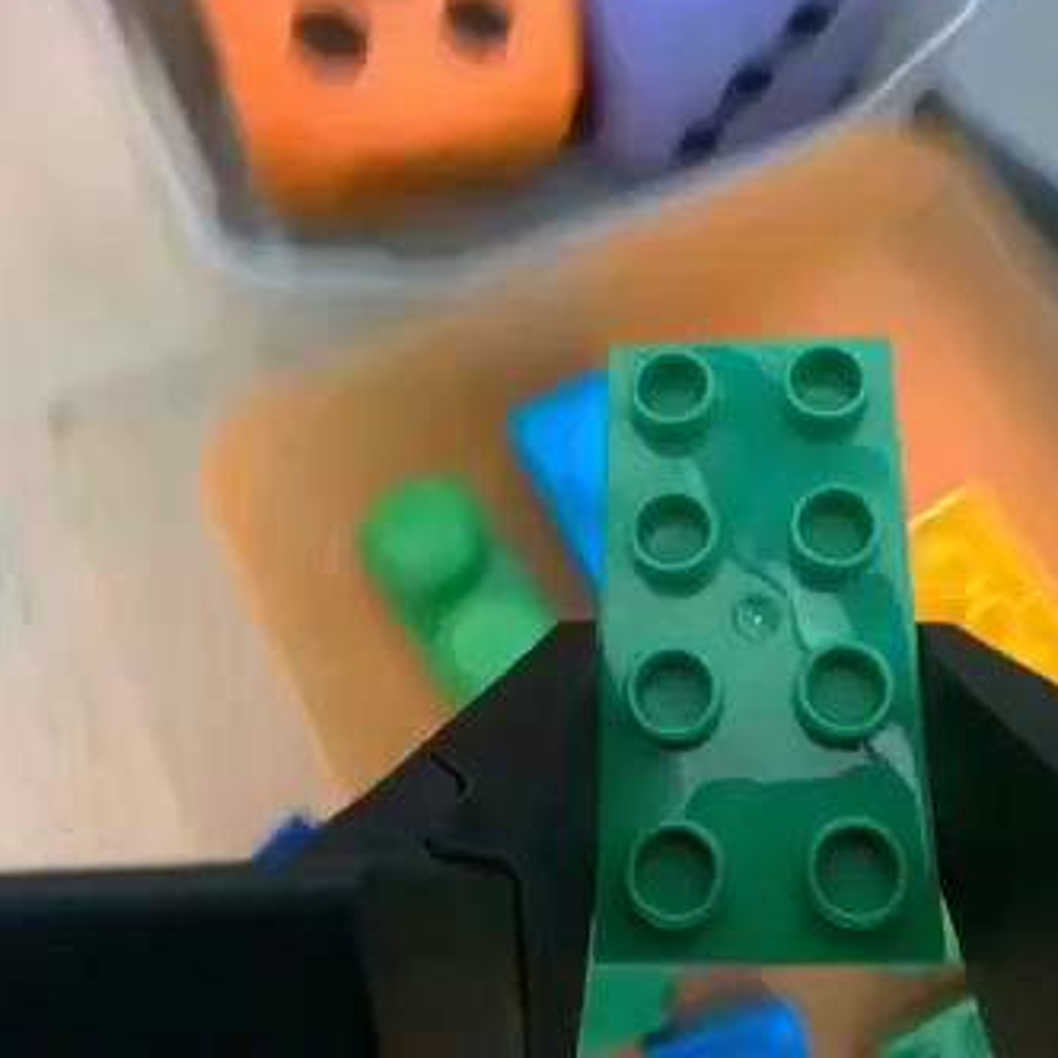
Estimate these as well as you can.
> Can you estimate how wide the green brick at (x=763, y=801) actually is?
29 millimeters
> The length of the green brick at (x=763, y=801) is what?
60 millimeters
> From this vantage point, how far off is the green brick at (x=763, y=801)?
92 millimeters
